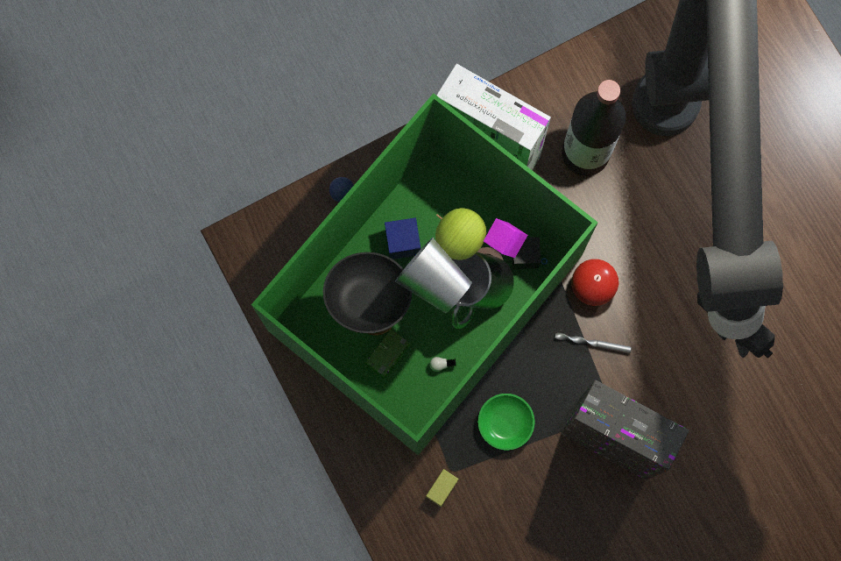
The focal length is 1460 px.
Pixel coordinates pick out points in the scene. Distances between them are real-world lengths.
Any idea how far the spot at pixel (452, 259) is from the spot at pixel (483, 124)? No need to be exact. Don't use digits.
Twenty centimetres
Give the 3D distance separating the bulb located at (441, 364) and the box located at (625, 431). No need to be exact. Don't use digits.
Thirty-four centimetres
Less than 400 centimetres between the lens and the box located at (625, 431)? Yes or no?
Yes
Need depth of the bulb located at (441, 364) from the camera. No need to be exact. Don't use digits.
Two hundred twenty-one centimetres
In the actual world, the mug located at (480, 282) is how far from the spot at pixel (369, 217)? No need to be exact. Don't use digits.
Twenty centimetres
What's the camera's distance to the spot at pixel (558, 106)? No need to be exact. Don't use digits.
Two hundred thirty-one centimetres
